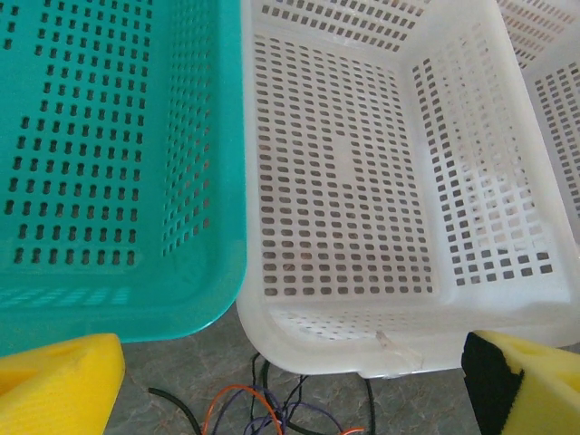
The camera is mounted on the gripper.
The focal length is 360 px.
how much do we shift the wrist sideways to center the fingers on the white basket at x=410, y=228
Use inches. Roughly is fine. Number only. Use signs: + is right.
5
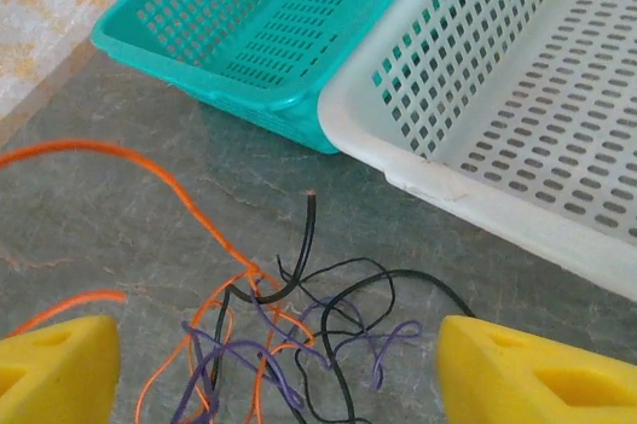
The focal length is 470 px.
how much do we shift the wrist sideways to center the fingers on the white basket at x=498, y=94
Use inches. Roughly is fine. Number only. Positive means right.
6
